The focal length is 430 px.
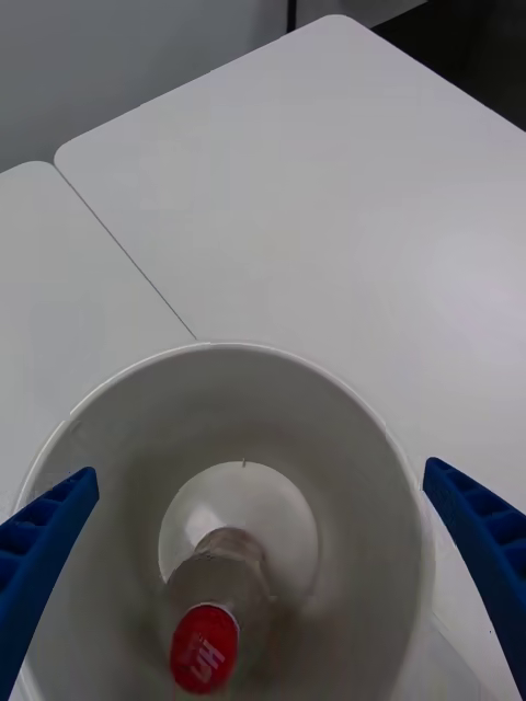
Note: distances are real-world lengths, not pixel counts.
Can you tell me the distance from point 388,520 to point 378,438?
4.9 centimetres

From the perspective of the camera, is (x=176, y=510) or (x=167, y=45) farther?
(x=167, y=45)

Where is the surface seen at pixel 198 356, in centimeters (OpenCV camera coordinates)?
(-3.5, 0.2, 25.2)

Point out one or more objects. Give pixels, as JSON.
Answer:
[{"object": "plastic bottle", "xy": [214, 613]}]

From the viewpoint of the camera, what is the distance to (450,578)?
0.396 meters

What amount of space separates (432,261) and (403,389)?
0.183 m

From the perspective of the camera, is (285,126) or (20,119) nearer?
(285,126)

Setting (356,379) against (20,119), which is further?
(20,119)

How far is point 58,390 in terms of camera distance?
1.545ft

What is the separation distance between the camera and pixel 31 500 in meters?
0.212

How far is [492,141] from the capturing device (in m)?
0.644

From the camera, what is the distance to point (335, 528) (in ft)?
1.077

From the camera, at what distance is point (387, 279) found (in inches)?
21.09

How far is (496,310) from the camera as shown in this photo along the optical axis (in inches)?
20.29

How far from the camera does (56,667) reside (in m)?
0.195

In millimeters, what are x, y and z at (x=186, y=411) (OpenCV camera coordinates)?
(-48, 39, 292)

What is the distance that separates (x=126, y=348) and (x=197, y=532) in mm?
222

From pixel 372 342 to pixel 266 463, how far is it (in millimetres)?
204
